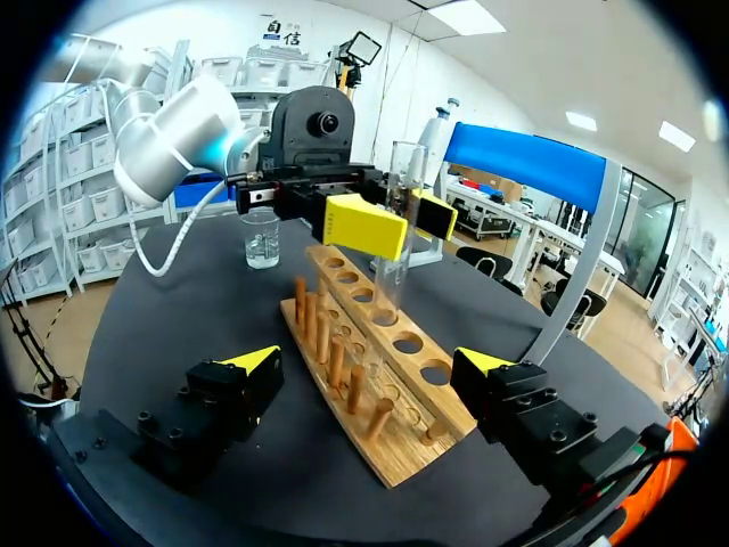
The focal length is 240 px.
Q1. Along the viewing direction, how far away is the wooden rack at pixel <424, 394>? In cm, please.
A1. 12.4 centimeters

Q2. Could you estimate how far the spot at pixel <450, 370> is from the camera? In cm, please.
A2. 14.2 centimeters

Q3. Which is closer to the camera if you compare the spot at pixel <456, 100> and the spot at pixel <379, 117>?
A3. the spot at pixel <456, 100>

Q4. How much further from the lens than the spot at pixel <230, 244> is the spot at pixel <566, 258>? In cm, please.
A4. 176.9 centimeters

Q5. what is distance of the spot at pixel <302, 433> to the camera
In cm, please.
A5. 15.8 centimeters

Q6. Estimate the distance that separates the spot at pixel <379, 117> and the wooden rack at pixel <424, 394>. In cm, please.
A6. 279.1 centimeters

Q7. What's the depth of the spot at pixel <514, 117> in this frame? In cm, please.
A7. 352.3 centimeters

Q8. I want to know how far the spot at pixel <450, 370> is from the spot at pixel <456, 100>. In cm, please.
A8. 34.5 centimeters

